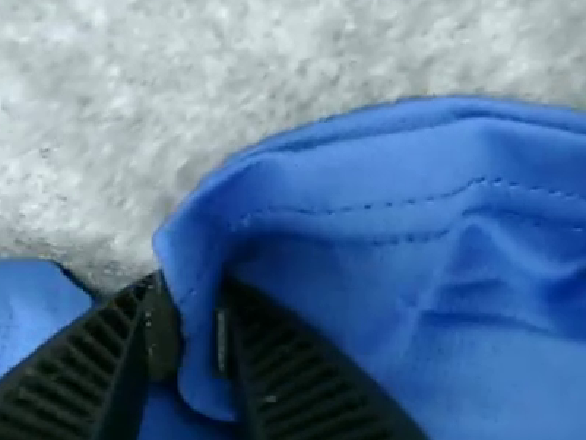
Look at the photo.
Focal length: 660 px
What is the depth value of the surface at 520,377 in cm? The depth of the surface at 520,377 is 14.7 centimeters.
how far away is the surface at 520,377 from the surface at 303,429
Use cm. The distance of the surface at 303,429 from the surface at 520,377 is about 7.1 centimeters.
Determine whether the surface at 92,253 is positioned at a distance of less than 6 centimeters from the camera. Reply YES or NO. NO
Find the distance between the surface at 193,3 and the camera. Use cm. Measured from the camera, the surface at 193,3 is 12.3 centimeters away.
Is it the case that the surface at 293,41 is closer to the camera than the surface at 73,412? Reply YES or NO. NO
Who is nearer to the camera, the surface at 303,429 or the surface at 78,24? Between the surface at 78,24 and the surface at 303,429, the nearer to the camera turns out to be the surface at 303,429.
